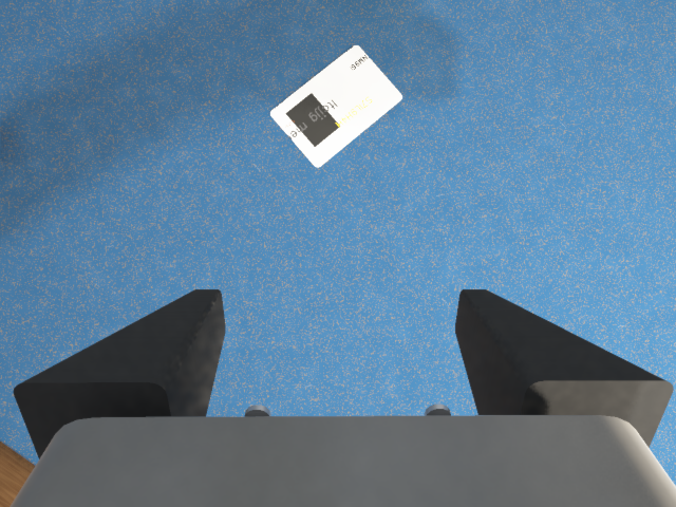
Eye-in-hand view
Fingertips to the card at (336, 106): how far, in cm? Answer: approximately 24.8 centimetres
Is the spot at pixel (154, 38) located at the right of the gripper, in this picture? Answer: no
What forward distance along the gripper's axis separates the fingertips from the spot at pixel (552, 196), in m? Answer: approximately 0.222 metres
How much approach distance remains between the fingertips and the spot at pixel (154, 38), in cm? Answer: approximately 26.6 centimetres
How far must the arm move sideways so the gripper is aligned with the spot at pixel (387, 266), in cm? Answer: 3.7 centimetres to the right
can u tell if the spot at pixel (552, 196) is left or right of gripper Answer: right
